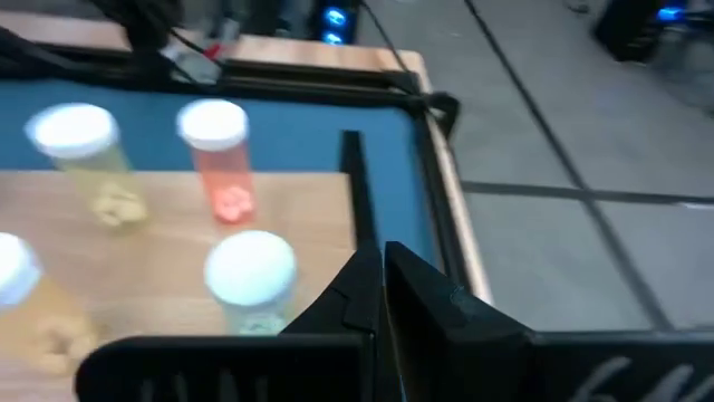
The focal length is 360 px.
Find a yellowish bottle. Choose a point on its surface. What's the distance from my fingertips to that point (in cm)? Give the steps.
Where the fingertips would meet: at (387, 261), depth ≈ 10.9 cm
Yellowish bottle: at (73, 130), depth ≈ 14.3 cm
Ahead = object depth - fingertip depth = 14.3 - 10.9 = 3.4 cm
Right of the fingertips ≈ -12.2 cm
Down from the fingertips ≈ -4.6 cm
Straight-line distance = √(ahead² + right² + down²) = √(3.4² + (-12.2)² + (-4.6)²) = 13.5 cm
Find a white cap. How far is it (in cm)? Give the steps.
Location: (212, 121)
Edge pixels: (177, 125), (247, 125)
Size in pixels = 247 - 177 = 70 px
Real size ≈ 2.8 cm
Distance from the camera = focal length · real size / size in pixels = 360 · 2.8 / 70 = 14.4 cm
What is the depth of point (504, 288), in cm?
126.0
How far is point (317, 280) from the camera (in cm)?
17.7
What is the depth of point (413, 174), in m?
0.45
